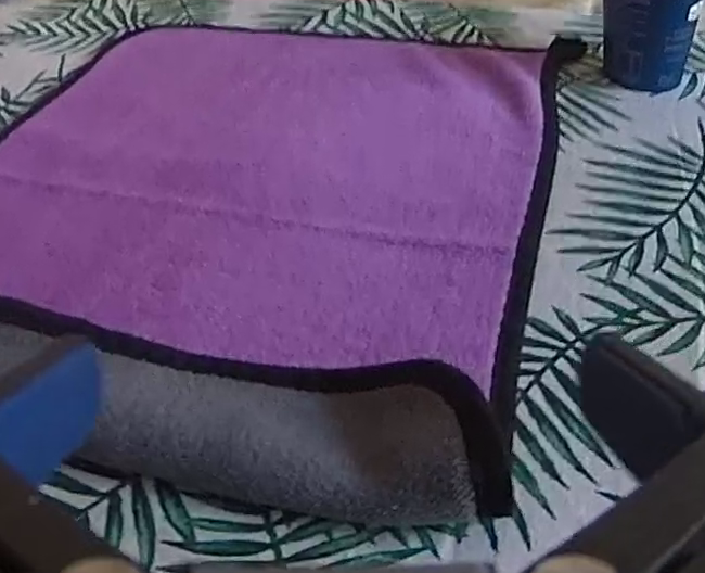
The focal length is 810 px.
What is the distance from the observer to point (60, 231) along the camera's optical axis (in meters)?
0.333

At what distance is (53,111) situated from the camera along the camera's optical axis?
412 mm

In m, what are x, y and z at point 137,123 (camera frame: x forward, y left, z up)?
(0.398, 0.111, 0.082)

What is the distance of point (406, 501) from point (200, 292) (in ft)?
0.415

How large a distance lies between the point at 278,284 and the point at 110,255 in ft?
0.244

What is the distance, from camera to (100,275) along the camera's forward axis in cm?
31.1

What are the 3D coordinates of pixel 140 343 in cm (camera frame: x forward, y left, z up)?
(27.1, 7.3, -2.1)

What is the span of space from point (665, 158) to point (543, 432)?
6.95 inches

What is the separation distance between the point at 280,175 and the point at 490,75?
137mm

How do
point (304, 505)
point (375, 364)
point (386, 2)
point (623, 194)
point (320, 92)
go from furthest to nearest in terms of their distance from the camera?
point (386, 2), point (320, 92), point (623, 194), point (375, 364), point (304, 505)

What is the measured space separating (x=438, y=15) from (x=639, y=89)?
0.146 m

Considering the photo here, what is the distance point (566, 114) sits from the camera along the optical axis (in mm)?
395

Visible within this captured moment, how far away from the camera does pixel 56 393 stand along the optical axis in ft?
0.380

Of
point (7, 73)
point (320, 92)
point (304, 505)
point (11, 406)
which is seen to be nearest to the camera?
point (11, 406)

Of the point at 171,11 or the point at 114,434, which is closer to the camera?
the point at 114,434

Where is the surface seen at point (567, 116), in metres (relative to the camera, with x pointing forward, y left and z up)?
(0.392, -0.110, 0.084)

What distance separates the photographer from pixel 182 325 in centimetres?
29.0

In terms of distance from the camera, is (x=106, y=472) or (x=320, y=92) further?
(x=320, y=92)

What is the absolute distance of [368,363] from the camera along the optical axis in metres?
0.273

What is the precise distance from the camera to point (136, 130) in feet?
1.291

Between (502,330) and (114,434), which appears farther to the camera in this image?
(502,330)

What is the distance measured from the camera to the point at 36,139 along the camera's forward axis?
392 millimetres

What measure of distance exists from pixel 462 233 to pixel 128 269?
135 millimetres
